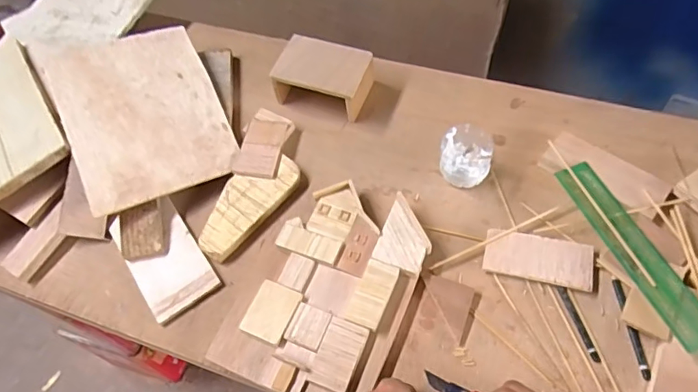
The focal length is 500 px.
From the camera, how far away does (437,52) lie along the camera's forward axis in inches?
39.76

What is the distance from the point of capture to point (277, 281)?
2.011ft

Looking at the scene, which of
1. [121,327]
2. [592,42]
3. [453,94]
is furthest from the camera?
[592,42]

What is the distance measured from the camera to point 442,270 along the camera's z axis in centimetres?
62.6

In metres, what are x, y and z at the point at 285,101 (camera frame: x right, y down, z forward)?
(-0.098, -0.147, 0.781)

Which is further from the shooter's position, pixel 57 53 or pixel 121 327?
pixel 57 53

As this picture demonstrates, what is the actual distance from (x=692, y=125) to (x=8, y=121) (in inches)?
37.97

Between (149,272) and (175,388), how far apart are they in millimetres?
809

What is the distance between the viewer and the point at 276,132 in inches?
28.59

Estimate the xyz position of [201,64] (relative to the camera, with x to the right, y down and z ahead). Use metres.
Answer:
(-0.226, -0.202, 0.774)

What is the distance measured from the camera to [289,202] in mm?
689

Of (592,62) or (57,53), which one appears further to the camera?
(592,62)

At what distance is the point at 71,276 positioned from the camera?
2.167ft

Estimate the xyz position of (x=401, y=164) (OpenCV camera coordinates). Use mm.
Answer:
(74, -44, 711)

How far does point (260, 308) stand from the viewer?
0.591 metres

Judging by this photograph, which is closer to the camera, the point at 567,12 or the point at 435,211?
the point at 435,211

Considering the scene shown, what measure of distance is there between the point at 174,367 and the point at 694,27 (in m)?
1.375

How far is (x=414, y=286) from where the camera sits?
61.4 cm

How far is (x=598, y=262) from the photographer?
2.003 ft

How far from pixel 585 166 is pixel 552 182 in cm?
4.5

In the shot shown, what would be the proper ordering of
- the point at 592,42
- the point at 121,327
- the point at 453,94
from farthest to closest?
the point at 592,42
the point at 453,94
the point at 121,327

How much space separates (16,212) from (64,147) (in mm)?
111

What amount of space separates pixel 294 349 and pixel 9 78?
2.034ft
